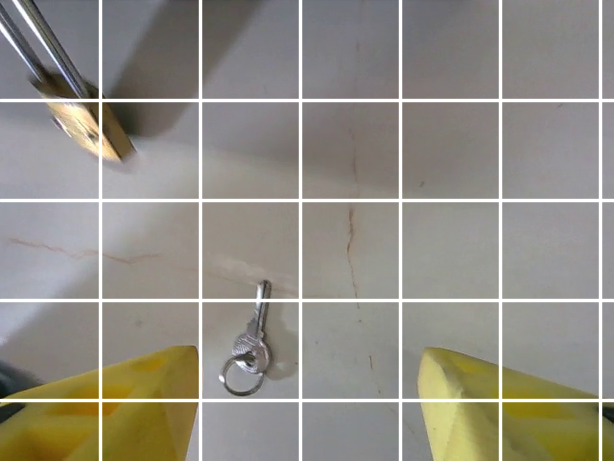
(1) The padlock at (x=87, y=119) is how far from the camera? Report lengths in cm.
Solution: ~12.5 cm
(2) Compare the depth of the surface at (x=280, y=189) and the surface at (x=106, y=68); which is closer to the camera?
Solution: The surface at (x=280, y=189)
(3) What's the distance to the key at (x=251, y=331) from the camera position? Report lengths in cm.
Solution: ~13.6 cm
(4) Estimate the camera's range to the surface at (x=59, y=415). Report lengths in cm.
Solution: ~6.3 cm
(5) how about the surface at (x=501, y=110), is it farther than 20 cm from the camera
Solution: No
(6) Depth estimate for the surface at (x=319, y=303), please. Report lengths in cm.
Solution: ~12.5 cm
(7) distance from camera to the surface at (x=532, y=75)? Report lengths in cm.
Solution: ~9.5 cm
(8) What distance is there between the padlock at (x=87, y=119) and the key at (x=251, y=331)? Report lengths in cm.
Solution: ~9.1 cm
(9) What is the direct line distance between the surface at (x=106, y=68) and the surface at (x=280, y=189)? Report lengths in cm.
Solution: ~8.8 cm
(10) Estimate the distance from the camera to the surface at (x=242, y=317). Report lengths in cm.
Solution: ~13.8 cm
